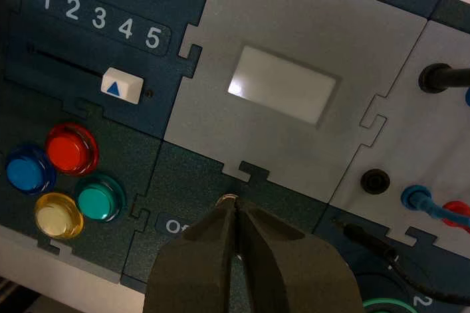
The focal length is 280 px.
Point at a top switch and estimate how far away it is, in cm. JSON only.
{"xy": [121, 84], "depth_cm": 14.2}
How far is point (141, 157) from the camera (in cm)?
16.8
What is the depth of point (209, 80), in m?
0.15
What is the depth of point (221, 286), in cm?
6.9
